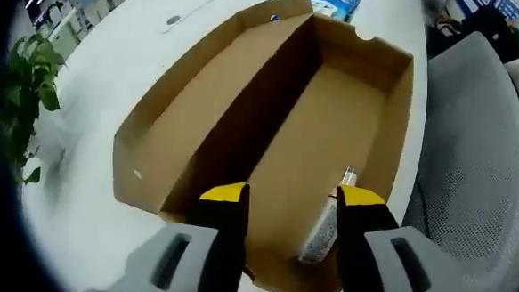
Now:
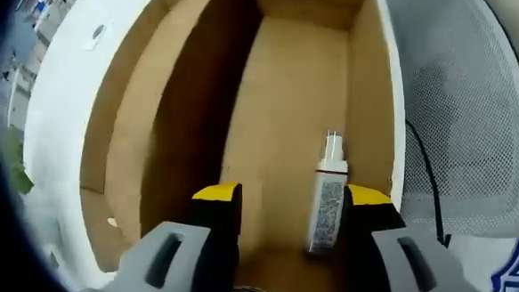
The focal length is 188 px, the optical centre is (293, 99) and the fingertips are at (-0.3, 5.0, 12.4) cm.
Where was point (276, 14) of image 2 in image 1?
[333, 64]
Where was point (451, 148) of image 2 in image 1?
[451, 214]
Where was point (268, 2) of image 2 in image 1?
[329, 52]
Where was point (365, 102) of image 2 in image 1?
[383, 152]
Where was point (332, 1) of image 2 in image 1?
[379, 64]
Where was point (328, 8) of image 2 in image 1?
[375, 70]
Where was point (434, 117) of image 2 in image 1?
[442, 183]
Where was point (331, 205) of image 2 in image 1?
[332, 225]
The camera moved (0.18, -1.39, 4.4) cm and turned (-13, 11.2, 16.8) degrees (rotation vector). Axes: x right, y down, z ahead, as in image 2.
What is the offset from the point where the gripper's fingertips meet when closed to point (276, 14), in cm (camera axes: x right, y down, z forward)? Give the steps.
Match in image 1: (333, 64)
Lens distortion: small
Corrected for the turn = (333, 64) rotated by (13, -11.2, -16.8) degrees = (279, 13)
Disparity in x = 279 - 276 = 3 px, too small to triangulate
Depth by eye ~ 23.6 cm
Right of the camera ~ -2.4 cm
Down from the camera ~ -11.5 cm
From the fingertips = (right, down, depth) - fingertips = (-2.4, -11.5, 23.6) - (-0.3, 5.0, 12.4) = (-2.1, -16.5, 11.2) cm
Is that point where the fingertips would close? no
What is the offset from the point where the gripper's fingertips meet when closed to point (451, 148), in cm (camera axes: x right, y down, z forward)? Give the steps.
Match in image 1: (451, 214)
Lens distortion: too large to triangulate
Depth by eye ~ 16.3 cm
Right of the camera ~ 19.2 cm
Down from the camera ~ 5.9 cm
From the fingertips = (right, down, depth) - fingertips = (19.2, 5.9, 16.3) - (-0.3, 5.0, 12.4) = (19.5, 0.9, 3.9) cm
Is that point where the fingertips would close? no
